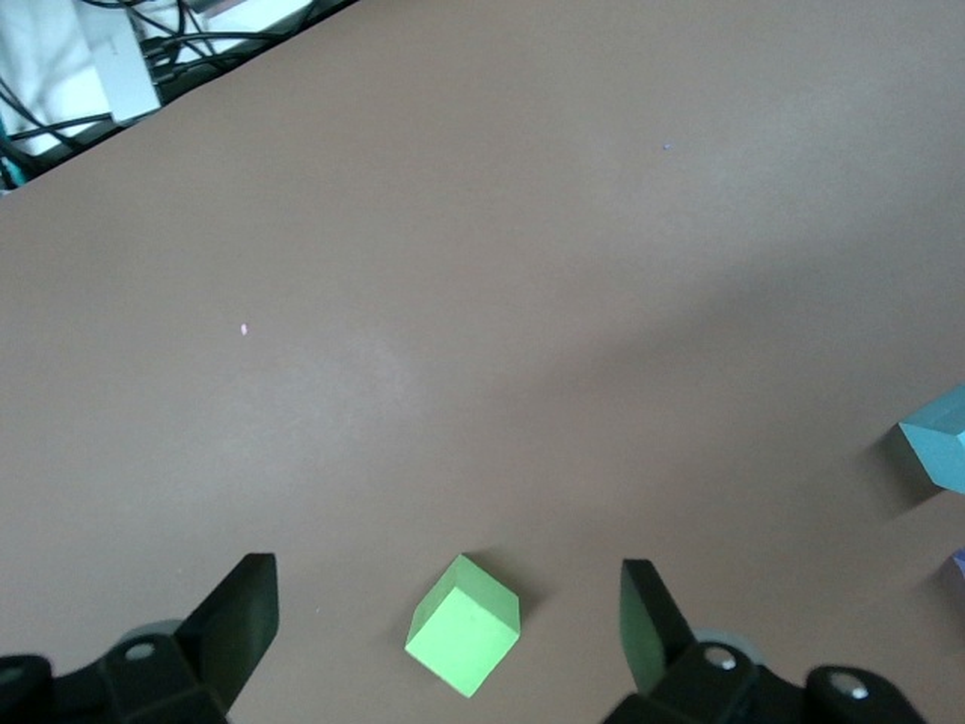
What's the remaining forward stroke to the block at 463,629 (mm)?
239 millimetres more.
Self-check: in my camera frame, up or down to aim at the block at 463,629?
Move the hand down.
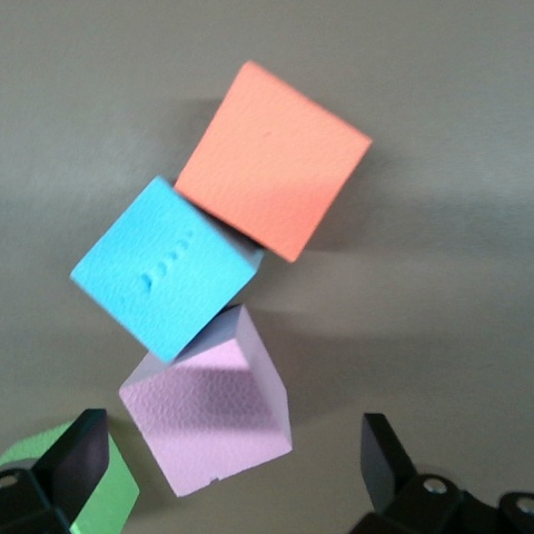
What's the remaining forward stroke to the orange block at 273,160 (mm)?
22 millimetres more.
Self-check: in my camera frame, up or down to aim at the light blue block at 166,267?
Move the hand up.
